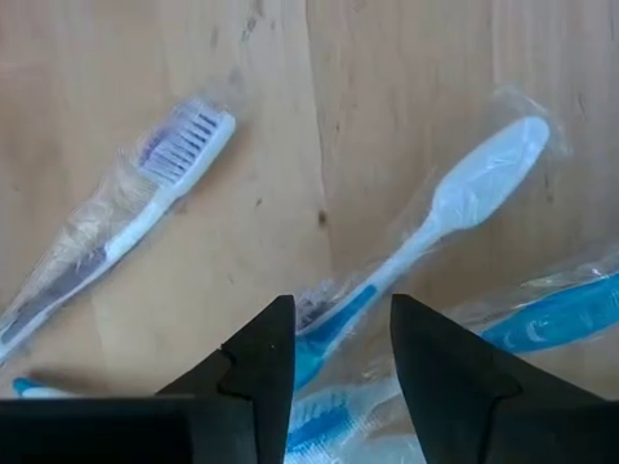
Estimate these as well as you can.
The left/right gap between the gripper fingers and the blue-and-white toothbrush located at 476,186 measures 3.3 centimeters right.
